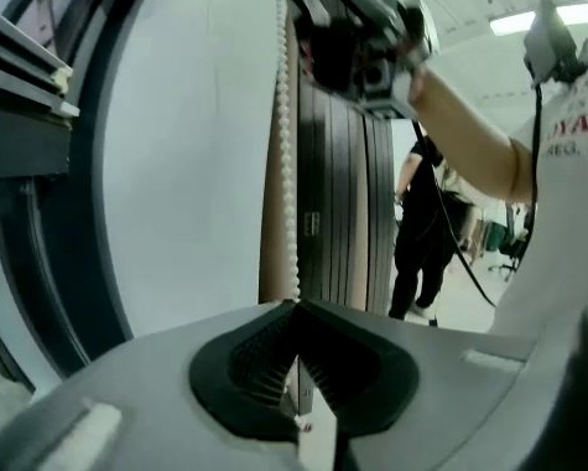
<question>Find the depth of the spot at pixel [338, 238].</question>
<answer>56.0 centimetres</answer>
<question>Find the depth of the spot at pixel [316, 289].</question>
<answer>43.6 centimetres</answer>
<question>Find the depth of the spot at pixel [290, 81].</question>
<answer>29.1 centimetres</answer>
